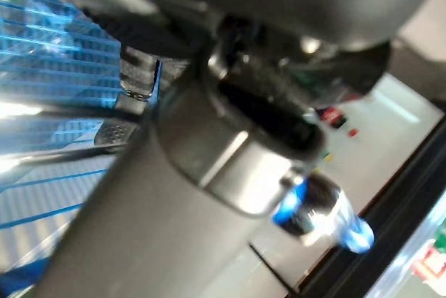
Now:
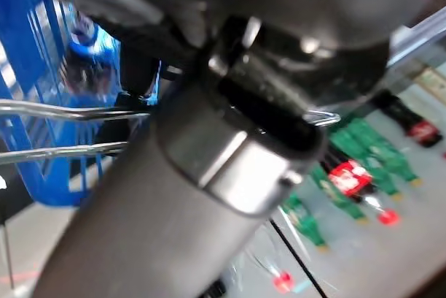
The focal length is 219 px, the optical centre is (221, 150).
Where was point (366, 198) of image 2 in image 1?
hidden
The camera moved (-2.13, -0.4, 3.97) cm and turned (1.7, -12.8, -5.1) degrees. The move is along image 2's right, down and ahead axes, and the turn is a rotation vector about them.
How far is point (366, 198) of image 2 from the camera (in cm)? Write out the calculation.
Match in image 1: hidden, so can't triangulate
Estimated depth ≈ 40.3 cm
